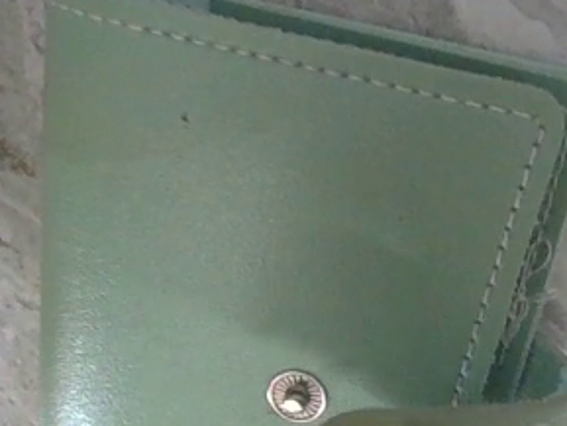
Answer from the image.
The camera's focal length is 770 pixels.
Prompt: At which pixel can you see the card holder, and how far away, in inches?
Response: (293, 213), 4.1 inches

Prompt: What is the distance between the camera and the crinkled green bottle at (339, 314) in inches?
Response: I don't see the crinkled green bottle anywhere in the frame.

